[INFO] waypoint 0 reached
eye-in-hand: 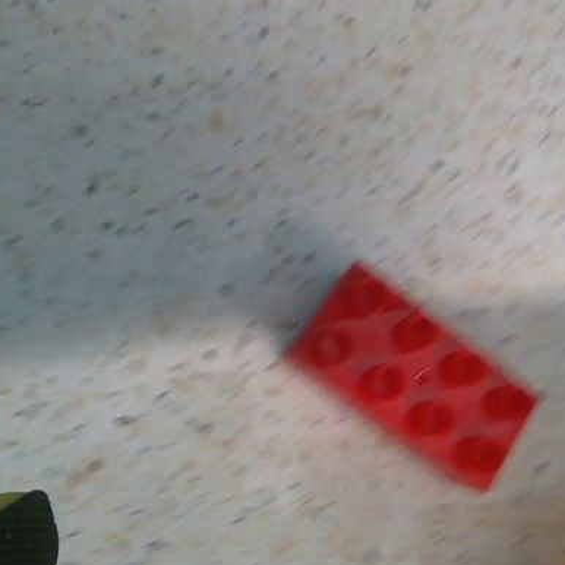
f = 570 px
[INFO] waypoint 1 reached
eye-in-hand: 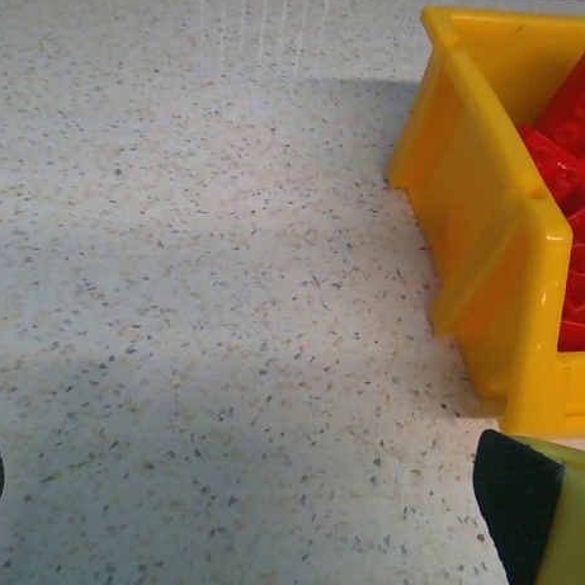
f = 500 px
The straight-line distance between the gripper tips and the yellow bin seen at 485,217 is 14.0 cm.
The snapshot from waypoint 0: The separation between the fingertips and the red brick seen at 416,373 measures 6.6 cm.
